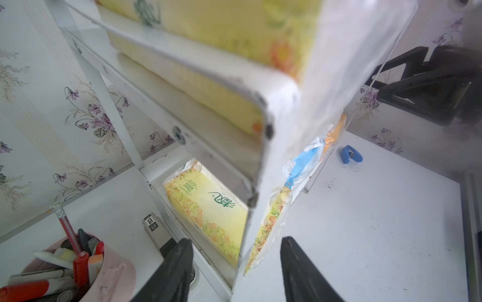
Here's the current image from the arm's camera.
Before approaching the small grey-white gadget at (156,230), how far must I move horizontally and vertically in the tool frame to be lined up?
Left 15.1 centimetres / down 18.0 centimetres

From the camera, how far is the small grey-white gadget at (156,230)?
About 31.5 centimetres

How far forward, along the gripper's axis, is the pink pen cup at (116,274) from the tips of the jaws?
About 7.2 centimetres

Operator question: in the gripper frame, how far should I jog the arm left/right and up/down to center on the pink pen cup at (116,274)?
Left 16.6 centimetres / down 16.1 centimetres

